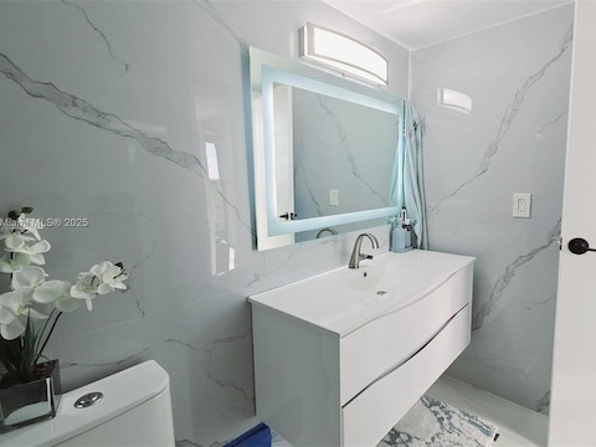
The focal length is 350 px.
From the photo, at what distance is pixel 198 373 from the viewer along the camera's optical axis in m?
1.27

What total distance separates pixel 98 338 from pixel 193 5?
3.55 ft

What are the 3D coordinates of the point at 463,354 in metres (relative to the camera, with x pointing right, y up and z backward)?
(1.02, -0.80, -2.05)

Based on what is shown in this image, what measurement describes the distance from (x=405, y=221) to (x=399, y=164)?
1.17ft

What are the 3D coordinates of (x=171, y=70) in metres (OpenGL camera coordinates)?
(-0.40, 0.49, -1.15)

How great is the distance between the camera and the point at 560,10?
1.55 meters

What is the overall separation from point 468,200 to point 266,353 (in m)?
1.40

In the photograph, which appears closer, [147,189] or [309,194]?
[147,189]

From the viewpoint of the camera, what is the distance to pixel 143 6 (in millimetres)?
1082

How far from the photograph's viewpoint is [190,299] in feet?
4.04

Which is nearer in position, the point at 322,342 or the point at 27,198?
the point at 27,198

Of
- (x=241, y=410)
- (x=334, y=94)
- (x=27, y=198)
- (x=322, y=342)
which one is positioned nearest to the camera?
(x=27, y=198)

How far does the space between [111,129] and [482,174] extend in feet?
5.79

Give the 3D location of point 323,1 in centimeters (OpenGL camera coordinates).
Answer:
(12, 101, -158)

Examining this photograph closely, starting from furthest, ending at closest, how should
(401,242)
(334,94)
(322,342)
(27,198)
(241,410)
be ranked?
(401,242) → (334,94) → (241,410) → (322,342) → (27,198)

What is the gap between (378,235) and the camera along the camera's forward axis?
79.0 inches

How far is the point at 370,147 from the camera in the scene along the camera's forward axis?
1940 mm

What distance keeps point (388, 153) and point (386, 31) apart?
25.9 inches

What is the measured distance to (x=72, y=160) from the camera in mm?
993

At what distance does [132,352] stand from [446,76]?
2.03 m

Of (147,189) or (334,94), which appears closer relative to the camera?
(147,189)

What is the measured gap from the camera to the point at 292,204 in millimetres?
1513

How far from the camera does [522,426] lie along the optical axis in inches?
66.8
